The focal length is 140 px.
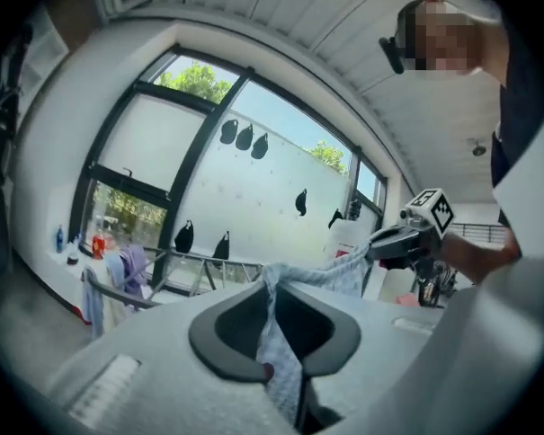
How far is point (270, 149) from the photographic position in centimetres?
118.7

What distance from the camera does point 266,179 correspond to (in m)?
1.186

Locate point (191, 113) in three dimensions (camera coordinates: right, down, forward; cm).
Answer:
(-67.0, -86.0, 85.7)

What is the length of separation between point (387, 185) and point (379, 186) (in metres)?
0.147

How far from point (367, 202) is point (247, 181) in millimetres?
1707

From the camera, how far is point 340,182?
1.566 metres

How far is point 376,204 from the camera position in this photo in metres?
2.002

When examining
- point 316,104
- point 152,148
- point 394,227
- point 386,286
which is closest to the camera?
point 394,227

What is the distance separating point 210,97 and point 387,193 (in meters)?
2.857

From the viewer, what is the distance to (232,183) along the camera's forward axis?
1073 mm

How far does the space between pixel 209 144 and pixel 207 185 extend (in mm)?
340

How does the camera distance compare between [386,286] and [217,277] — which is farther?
[386,286]

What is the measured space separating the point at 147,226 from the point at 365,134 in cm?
246.8

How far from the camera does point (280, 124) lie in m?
1.229

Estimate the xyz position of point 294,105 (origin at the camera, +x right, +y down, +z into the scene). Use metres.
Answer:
(0.256, -1.263, 1.260)

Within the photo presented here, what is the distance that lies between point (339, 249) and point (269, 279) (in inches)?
31.72

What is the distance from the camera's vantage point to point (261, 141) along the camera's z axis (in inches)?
44.61

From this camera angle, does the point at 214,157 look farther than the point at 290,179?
No

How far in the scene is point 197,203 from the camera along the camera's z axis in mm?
976

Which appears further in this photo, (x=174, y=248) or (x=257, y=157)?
(x=257, y=157)

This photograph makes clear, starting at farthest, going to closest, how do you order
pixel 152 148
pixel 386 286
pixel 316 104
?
pixel 386 286
pixel 316 104
pixel 152 148

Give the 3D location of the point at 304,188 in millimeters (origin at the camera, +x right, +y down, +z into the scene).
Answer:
(330, -298, 1346)

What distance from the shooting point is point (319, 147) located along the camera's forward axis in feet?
4.721
